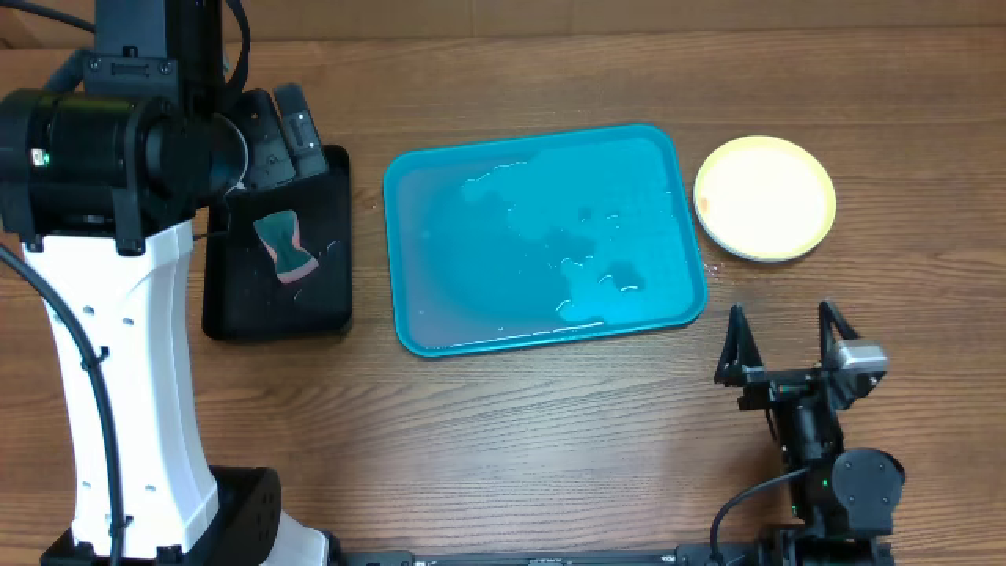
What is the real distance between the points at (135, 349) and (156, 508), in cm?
8.8
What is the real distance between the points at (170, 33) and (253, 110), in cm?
12.0
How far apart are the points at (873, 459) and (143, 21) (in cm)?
59.6
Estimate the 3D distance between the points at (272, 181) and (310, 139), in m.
0.044
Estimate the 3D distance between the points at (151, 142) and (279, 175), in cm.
17.9
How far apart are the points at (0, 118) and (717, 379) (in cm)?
61.3
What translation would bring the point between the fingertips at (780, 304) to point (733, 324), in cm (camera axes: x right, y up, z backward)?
-5.0, -2.0, 0.8
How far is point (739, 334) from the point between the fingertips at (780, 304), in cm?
6.6
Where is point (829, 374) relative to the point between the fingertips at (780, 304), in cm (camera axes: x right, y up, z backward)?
4.7, -7.1, 0.5
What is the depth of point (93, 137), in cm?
32.1
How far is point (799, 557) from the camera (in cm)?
63.6
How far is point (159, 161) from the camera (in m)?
0.334
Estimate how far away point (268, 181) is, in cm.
50.9
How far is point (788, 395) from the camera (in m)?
0.658
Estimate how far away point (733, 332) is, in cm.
71.5
